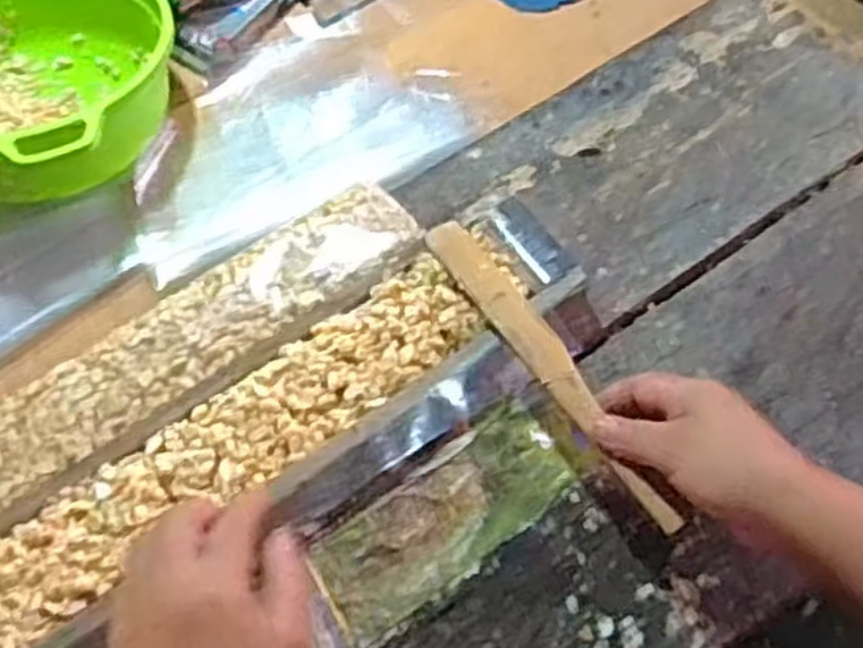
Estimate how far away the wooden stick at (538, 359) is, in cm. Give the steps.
Opposite edges: (439, 226), (684, 526)
Physical size: about 21.8 cm
Size in pixels = sqrt((684 - 439)^2 + (526 - 226)^2) = 387 px
Focal length: about 930 px
Distance from the camera = focal length * physical size / size in pixels = 930 * 21.8 / 387 = 52.4 cm
